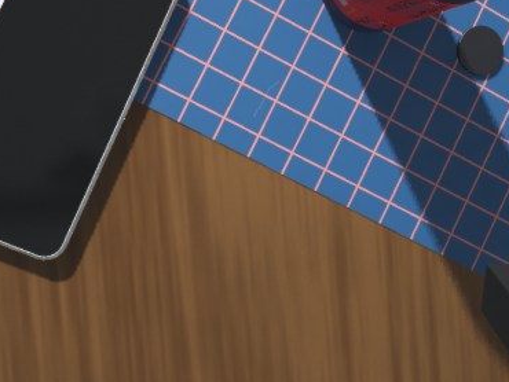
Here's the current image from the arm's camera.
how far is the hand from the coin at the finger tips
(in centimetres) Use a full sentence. The distance separating the coin from the fingertips is 26.3 centimeters.
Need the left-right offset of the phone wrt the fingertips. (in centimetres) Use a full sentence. Taken left-right from the claw, the phone is located 8.3 centimeters left.
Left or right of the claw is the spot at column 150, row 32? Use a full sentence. With the gripper as reference, the spot at column 150, row 32 sits to the left.
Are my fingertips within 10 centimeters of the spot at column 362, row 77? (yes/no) no
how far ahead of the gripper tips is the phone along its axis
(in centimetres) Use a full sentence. Measured along the approach axis, the fingertips are short of the phone by 18.8 centimeters.
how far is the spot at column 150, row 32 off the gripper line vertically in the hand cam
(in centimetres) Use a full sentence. In the wrist camera image, the vertical offset of the spot at column 150, row 32 from the gripper's pointing line is 1.9 centimeters up.
